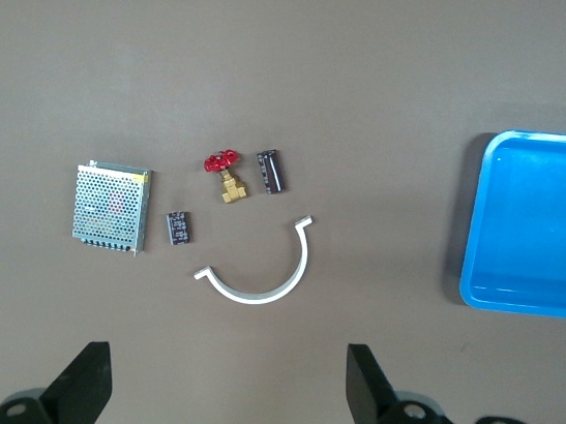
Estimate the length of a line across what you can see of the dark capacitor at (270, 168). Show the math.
True span ≈ 6.1 cm
Edges: (266, 151), (276, 193)
Span in the image = √((276 - 266)² + (193 - 151)²) = 43 px
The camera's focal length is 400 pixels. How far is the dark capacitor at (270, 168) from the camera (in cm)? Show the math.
Distance from the camera = focal length · true span / span in the image = 400 · 6.1 / 43 = 56.7 cm
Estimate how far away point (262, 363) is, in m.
0.658
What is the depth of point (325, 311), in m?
0.639
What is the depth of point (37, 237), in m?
0.641
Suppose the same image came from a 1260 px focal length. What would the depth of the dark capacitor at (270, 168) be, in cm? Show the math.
Distance from the camera = focal length · true span / span in the image = 1260 · 6.1 / 43 = 178.7 cm
